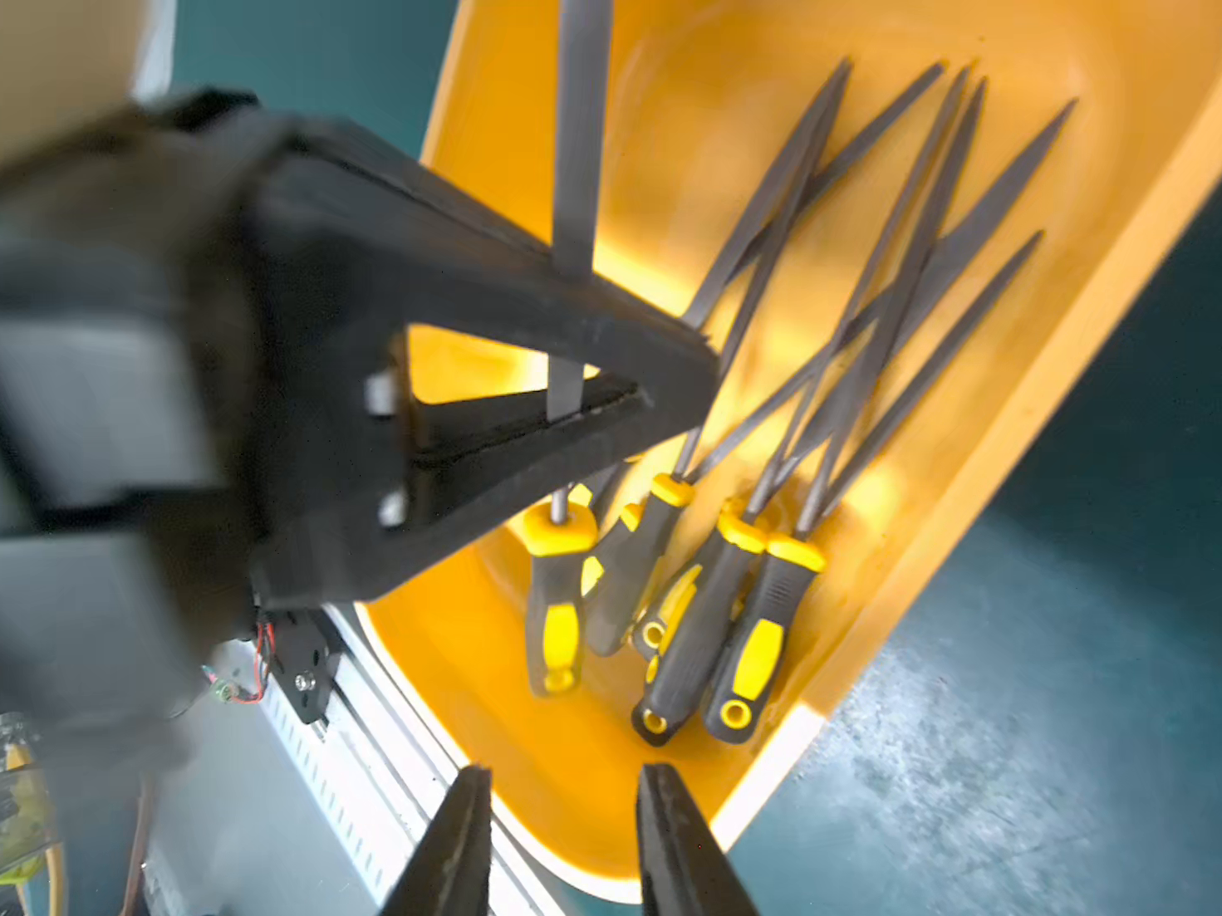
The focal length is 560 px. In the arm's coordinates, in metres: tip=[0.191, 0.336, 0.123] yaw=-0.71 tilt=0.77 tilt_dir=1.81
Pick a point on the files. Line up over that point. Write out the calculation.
Files: pixel (688, 630)
Where the gripper would land: (735, 659)
Error right in the picture ≈ -0.014 m
Error up in the picture ≈ 0.006 m
Picture right, in the arm's axes = (cos(yaw), sin(yaw)) = (cos(-0.71), sin(-0.71)) = (0.758, -0.652)
Picture up, in the arm's axes = (-sin(yaw), cos(yaw)) = (0.652, 0.758)
Move = error right * picture right + error up * picture up = -0.014 * (0.758, -0.652) + 0.006 * (0.652, 0.758) = (-0.007, 0.014) m
Goal = tip + move = (0.191, 0.336) + (-0.007, 0.014) = (0.184, 0.350) m
Distance to move = sqrt((-0.007)^2 + 0.014^2) = 0.016 m
Lined up before moving (within 0.02 m)? 0.016 < 0.02, so yes
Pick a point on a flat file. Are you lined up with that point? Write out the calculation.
Flat file: pixel (570, 129)
Where the gripper would land: (735, 659)
Error right in the picture ≈ 0.010 m, ignoring height (the point only appears left of the landing spot because of the viewpoint)
Error up in the picture ≈ 0.099 m
Picture right, in the arm's axes = (cos(yaw), sin(yaw)) = (cos(-0.71), sin(-0.71)) = (0.758, -0.652)
Picture up, in the arm's axes = (-sin(yaw), cos(yaw)) = (0.652, 0.758)
Move = error right * picture right + error up * picture up = 0.010 * (0.758, -0.652) + 0.099 * (0.652, 0.758) = (0.072, 0.069) m
Goal = tip + move = (0.191, 0.336) + (0.072, 0.069) = (0.263, 0.405) m
Distance to move = sqrt(0.072^2 + 0.069^2) = 0.100 m
Lined up (within 0.02 m)? 0.100 >= 0.02, so no
